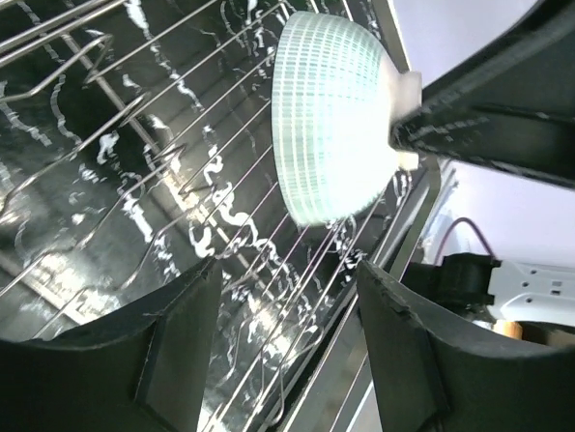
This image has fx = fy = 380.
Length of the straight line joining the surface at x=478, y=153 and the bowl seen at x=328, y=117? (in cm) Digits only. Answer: 6.3
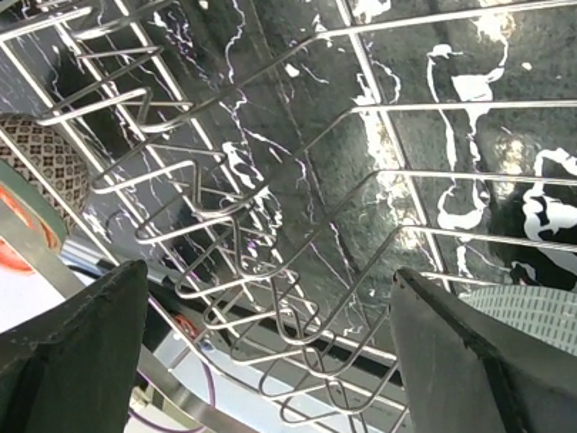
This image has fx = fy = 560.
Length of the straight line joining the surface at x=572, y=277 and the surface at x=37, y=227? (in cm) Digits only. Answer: 33.3
